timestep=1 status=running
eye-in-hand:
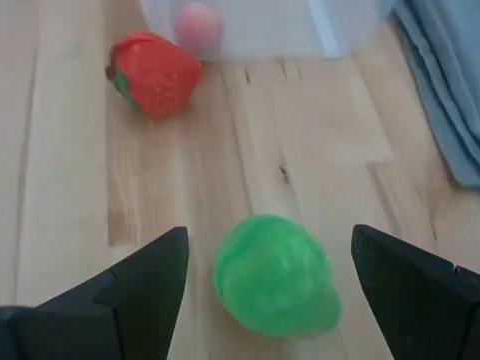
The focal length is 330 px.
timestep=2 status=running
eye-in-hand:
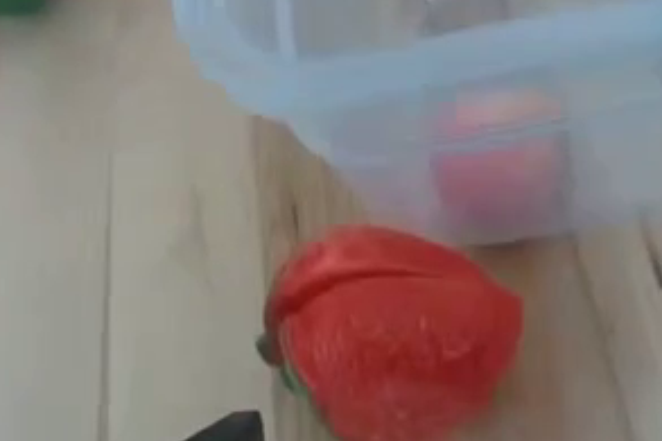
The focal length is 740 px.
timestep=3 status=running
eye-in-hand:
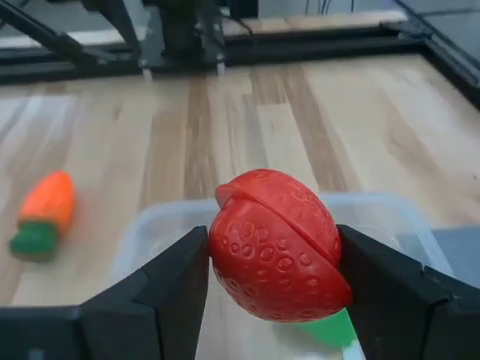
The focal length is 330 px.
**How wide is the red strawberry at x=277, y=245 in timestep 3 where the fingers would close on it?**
Approx. 0.038 metres.

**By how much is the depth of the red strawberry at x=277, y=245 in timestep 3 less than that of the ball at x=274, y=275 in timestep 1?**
0.044 metres.

